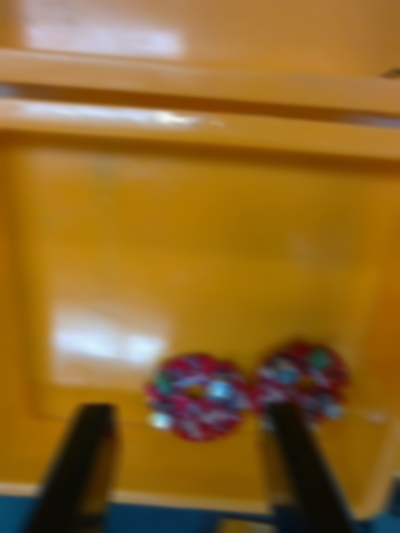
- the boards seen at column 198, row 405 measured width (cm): 9.1
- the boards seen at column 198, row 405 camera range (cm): 30.2
